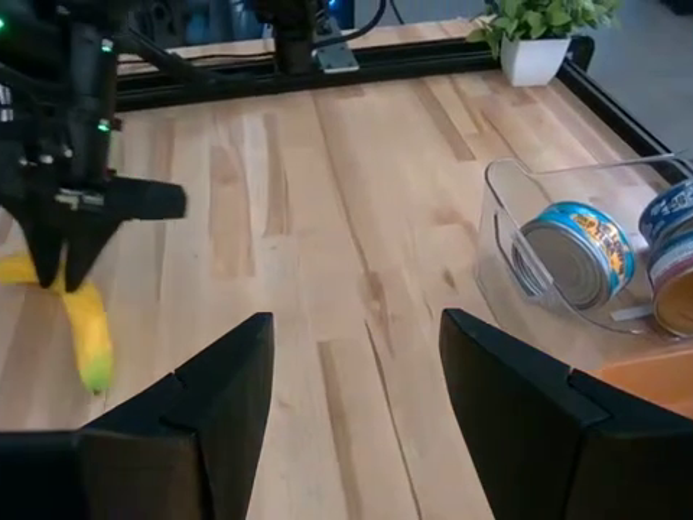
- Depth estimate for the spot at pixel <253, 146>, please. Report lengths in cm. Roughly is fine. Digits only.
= 57
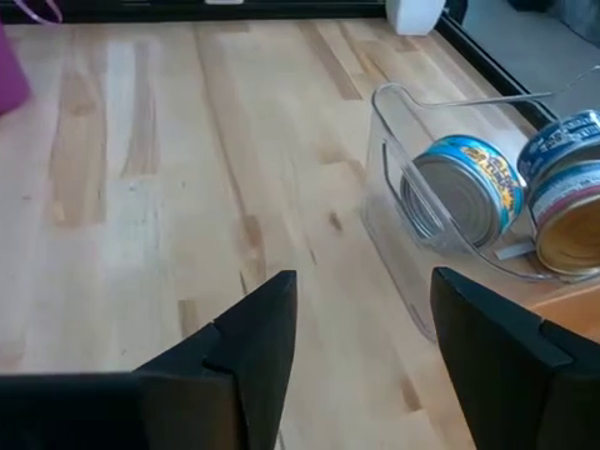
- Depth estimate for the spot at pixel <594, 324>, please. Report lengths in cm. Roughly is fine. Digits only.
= 26
